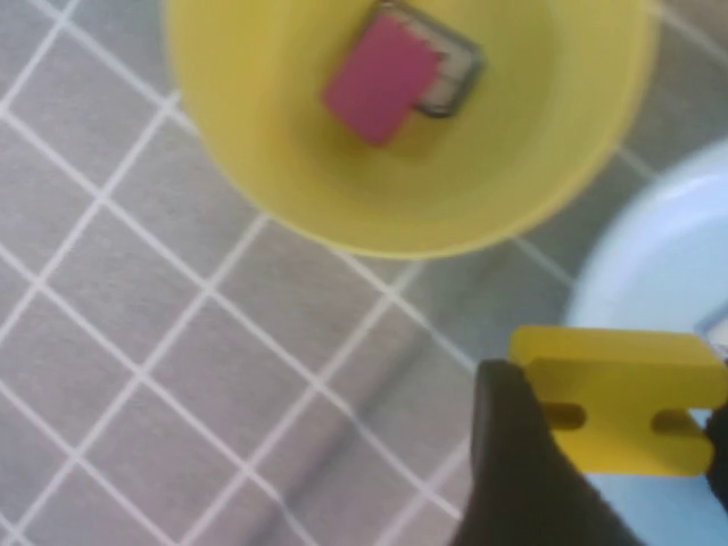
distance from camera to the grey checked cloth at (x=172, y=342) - 233 millimetres
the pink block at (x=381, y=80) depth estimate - 203 millimetres
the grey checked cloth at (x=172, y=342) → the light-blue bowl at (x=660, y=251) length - 156 millimetres
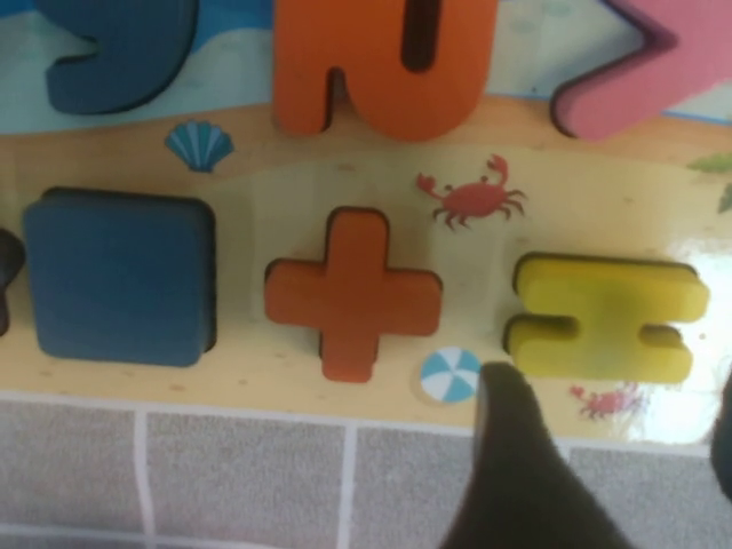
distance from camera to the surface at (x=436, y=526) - 167 millimetres
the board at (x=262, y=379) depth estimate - 151 millimetres
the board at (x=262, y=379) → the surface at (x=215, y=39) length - 70 millimetres
